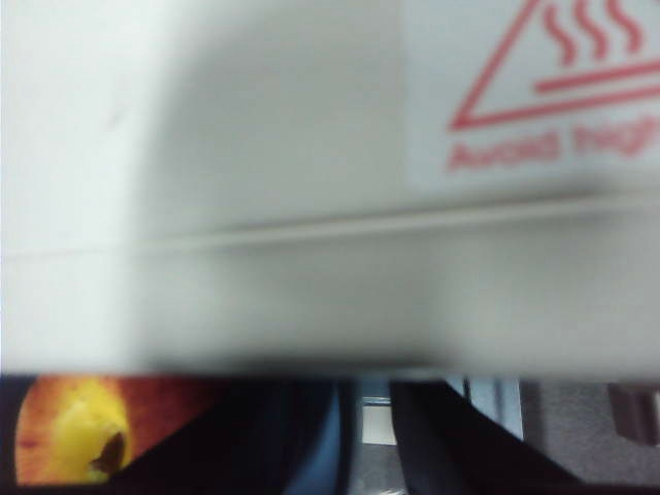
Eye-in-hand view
What distance is the apple at pixel (71,429) from the camera at? Estimated at 0.109 m.
Based on this photo, what's the distance between the red heat-warning label at pixel (557,92) and the apple at pixel (71,429)? 0.127 m
distance from pixel (146,432) to pixel (552,480)? Roughly 0.082 m in a straight line.
In three-dimensional space, how far apart are pixel (2,332) and pixel (252,97)? Roughly 0.086 m in a straight line.
